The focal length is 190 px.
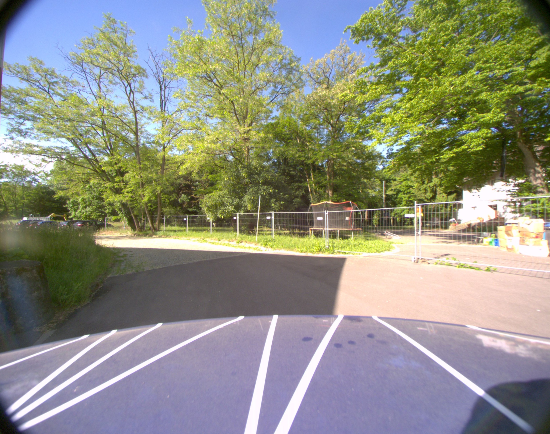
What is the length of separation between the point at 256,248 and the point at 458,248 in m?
11.7

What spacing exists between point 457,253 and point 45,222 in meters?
17.3

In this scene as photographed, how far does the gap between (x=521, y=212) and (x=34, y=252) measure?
64.4 feet

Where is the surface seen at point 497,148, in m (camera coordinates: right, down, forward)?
(12.25, -3.91, 10.71)

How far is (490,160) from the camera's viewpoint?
37.9 ft

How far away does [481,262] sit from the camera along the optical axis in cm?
734

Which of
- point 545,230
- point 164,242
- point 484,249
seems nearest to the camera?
point 545,230

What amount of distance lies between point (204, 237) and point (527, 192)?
19663 mm

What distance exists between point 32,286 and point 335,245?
11.1 m

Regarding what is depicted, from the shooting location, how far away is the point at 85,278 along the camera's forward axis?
15.7 feet

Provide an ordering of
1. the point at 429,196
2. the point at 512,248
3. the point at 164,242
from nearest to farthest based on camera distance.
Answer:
the point at 512,248 → the point at 164,242 → the point at 429,196

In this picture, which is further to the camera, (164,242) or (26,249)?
(164,242)

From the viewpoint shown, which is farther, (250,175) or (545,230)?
(250,175)

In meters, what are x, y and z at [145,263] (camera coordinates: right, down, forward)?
(-5.11, 1.75, 7.52)

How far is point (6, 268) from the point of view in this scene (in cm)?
318

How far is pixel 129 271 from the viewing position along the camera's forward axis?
247 inches

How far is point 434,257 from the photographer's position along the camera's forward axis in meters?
8.42

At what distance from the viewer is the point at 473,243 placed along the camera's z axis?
1443 cm

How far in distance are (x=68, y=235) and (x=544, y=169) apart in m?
21.4

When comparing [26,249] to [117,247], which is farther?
[117,247]

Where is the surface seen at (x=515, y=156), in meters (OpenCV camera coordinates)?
(14.29, -3.72, 11.53)

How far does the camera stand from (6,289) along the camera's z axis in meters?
2.57

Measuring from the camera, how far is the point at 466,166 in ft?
37.7
